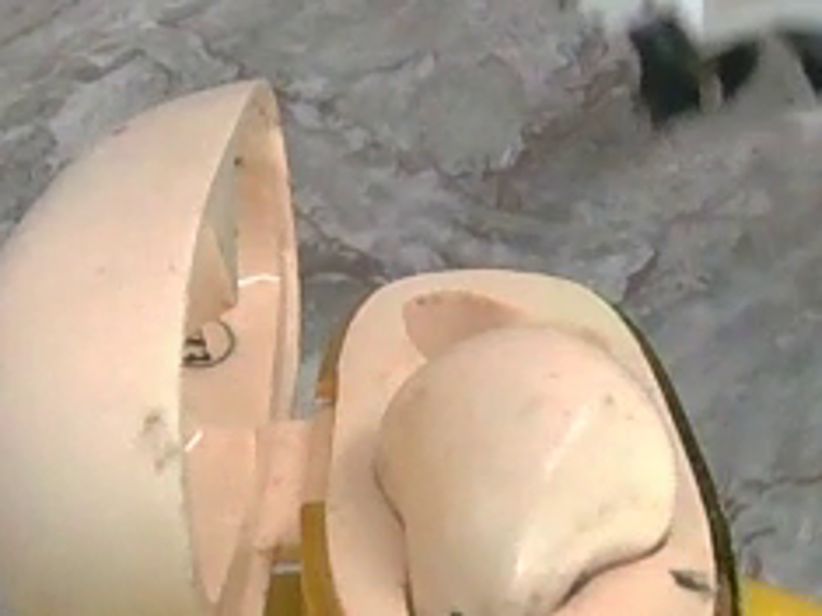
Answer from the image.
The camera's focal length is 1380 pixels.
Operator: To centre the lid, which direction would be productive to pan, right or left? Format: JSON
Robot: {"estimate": "left"}
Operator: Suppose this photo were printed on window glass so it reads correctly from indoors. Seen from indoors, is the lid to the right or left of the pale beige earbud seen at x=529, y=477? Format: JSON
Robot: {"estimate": "left"}
